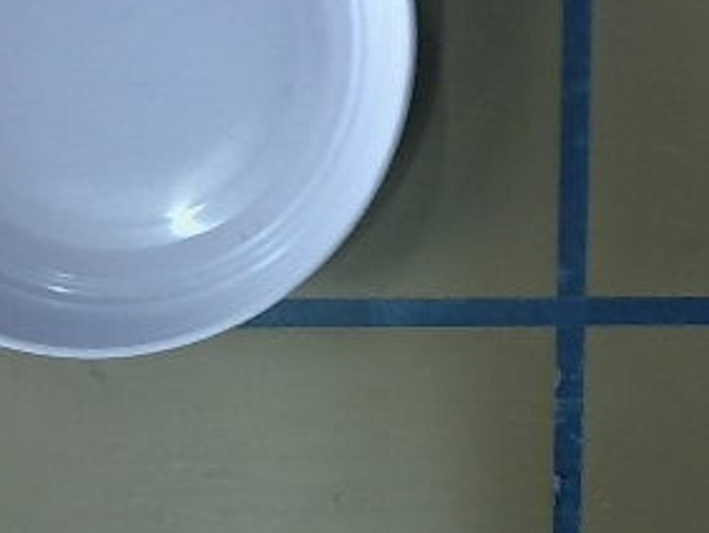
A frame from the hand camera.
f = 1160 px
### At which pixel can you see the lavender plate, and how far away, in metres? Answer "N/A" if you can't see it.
(81, 21), 0.39 m

